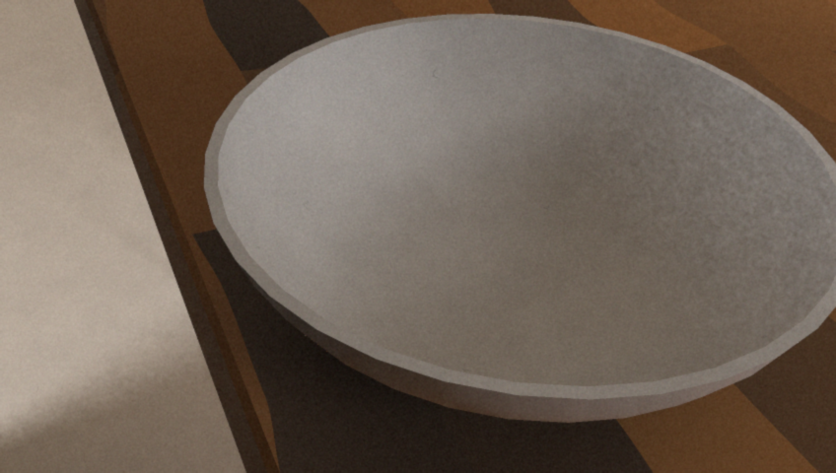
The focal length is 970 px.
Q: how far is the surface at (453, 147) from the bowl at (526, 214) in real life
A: 31 mm
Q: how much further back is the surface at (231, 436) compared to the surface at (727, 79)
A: 990 mm
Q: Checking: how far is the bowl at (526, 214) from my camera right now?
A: 267 mm
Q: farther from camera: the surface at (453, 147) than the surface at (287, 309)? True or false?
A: True
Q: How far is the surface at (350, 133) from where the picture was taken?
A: 267 mm
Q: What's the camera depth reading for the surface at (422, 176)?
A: 274 mm
